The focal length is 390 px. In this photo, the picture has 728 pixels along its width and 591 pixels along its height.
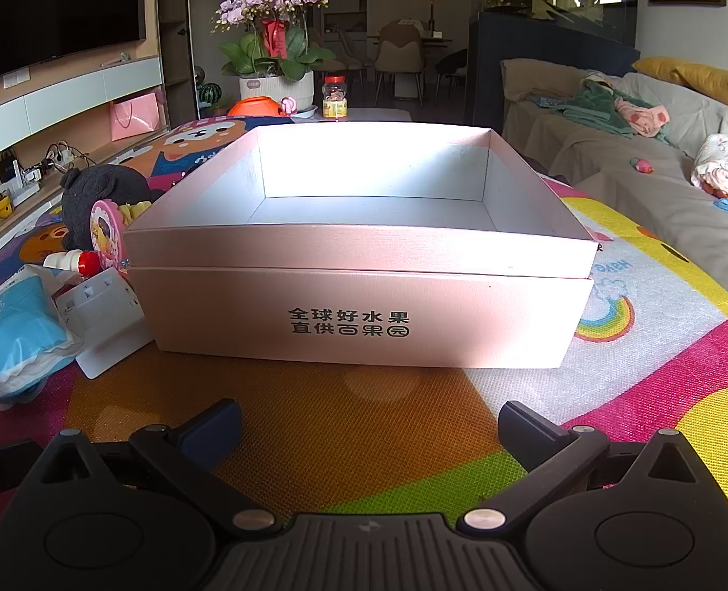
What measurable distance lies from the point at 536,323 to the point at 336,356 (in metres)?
0.08

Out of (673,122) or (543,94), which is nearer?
(673,122)

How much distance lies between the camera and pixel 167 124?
7.013ft

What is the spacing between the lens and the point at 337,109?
1.16 metres

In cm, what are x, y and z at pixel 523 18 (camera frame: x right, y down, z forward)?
(82.2, -145.7, 154.9)

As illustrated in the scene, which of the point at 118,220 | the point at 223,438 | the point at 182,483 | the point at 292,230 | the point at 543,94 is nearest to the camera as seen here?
the point at 182,483

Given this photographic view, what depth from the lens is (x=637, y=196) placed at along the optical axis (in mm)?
658

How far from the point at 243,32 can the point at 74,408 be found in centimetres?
134.8

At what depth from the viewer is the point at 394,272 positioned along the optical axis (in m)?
0.14

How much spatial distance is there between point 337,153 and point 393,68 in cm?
367.1

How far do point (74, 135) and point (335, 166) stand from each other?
2.26 metres

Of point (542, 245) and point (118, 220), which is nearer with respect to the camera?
point (542, 245)

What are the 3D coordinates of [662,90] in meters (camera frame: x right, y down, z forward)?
(1.272, -0.901, 1.144)

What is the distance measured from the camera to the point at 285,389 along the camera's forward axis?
160mm

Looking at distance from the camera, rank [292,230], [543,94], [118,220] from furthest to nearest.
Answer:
[543,94]
[118,220]
[292,230]

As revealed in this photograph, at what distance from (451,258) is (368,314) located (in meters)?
0.04

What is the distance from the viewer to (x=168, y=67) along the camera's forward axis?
2105 millimetres

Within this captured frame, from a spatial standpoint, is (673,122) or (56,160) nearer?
(673,122)

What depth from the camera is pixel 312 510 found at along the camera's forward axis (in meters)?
0.12

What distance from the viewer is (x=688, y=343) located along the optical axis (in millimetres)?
164

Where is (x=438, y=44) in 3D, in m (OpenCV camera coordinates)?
(0.760, -2.604, 3.413)

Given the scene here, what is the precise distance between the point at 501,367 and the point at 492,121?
2.06 metres

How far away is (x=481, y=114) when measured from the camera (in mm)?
1891
